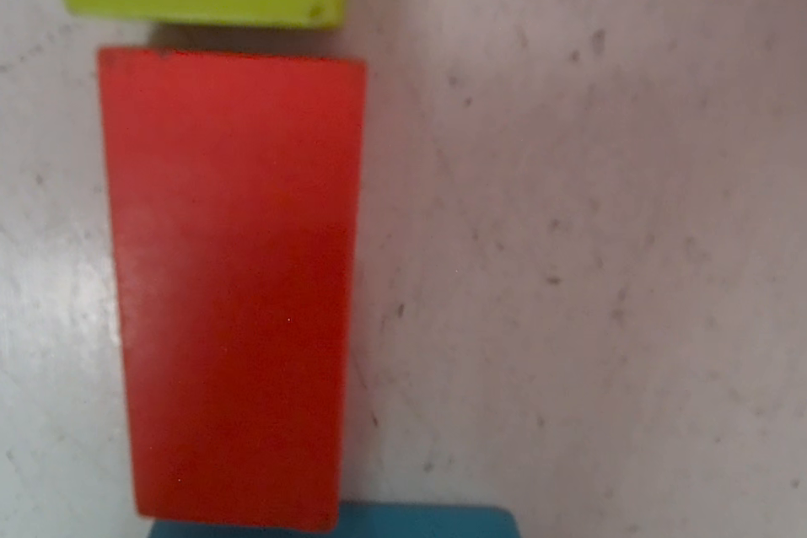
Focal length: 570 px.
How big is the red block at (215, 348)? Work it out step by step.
Physical size ≈ 6.1 cm
Edge pixels: (205, 522), (232, 55)
Apparent size = √((232 - 205)² + (522 - 55)²) = 468 px
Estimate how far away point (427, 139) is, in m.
0.077
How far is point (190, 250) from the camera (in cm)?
7.1
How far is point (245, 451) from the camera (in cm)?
7.9
